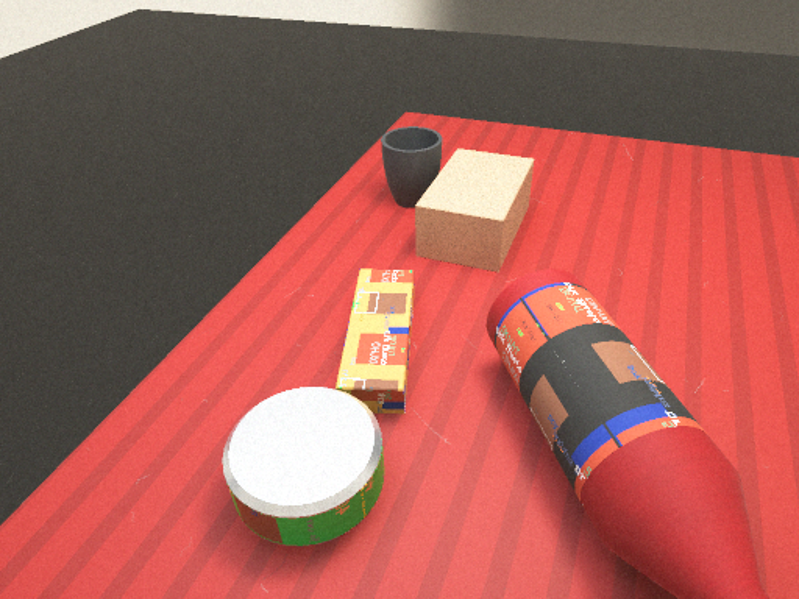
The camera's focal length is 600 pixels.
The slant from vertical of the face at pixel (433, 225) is 0°.
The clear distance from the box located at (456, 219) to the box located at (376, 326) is 2 inches.
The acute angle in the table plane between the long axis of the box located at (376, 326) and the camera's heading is 5°.
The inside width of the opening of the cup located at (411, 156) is 2 inches.
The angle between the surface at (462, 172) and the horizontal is 0°.
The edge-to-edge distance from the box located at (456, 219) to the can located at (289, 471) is 7 inches.
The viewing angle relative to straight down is 51°.
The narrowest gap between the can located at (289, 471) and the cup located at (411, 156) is 10 inches.
